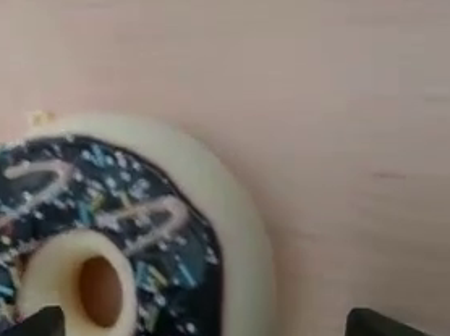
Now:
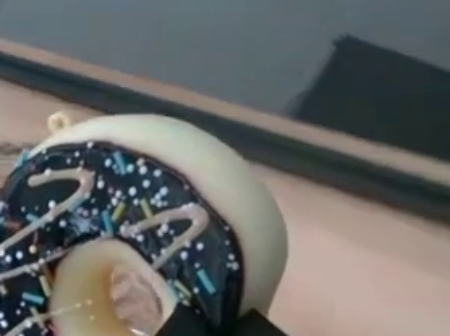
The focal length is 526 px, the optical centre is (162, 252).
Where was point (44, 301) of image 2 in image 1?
moved
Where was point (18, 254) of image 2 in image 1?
moved
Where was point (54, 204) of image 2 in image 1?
moved
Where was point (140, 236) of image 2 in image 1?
moved
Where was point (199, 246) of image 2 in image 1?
moved
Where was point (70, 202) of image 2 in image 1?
moved
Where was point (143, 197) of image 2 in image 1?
moved
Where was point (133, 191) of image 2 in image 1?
moved
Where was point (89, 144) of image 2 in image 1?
moved
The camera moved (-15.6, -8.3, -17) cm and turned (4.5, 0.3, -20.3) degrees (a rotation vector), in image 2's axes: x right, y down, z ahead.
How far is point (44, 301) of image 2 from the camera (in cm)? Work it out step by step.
In image 1: it moved, so can't triangulate
Depth ≈ 11.8 cm
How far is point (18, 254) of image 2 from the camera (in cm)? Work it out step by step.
In image 1: it moved, so can't triangulate
Depth ≈ 11.8 cm
